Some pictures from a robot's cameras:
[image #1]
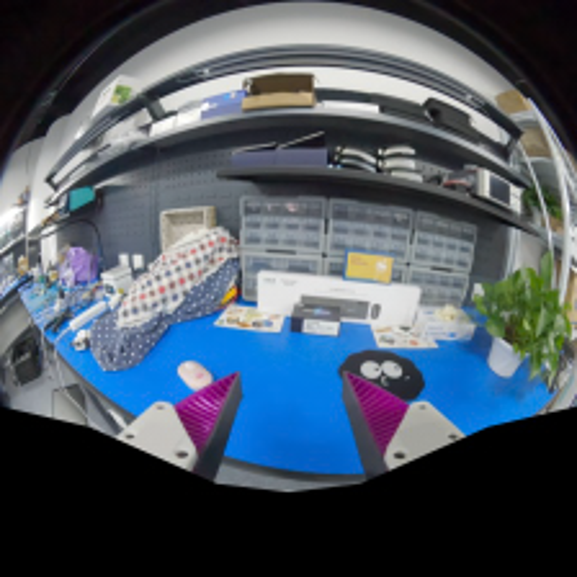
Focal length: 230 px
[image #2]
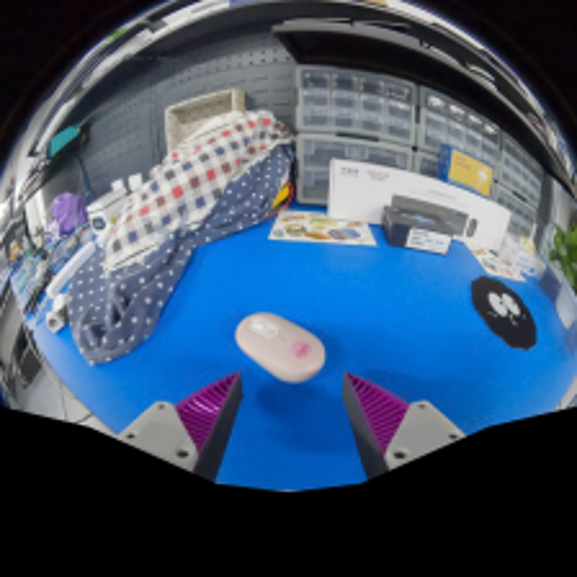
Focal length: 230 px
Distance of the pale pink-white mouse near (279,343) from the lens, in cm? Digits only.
21.7
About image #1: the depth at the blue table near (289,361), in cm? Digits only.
52.8
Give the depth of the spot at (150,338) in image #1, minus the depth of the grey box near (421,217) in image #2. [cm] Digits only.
10.9
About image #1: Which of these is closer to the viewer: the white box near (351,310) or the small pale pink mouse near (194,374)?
small pale pink mouse
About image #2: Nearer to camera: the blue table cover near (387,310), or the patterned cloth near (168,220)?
blue table cover
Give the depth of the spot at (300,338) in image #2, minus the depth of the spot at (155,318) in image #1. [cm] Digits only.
-37.1
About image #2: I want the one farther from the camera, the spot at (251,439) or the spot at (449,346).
spot at (449,346)
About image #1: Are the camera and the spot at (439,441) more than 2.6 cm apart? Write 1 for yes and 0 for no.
1
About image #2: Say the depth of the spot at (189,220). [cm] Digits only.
37.3
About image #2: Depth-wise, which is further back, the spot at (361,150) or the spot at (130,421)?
spot at (361,150)
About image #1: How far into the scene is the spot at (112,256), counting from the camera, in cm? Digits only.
112.6
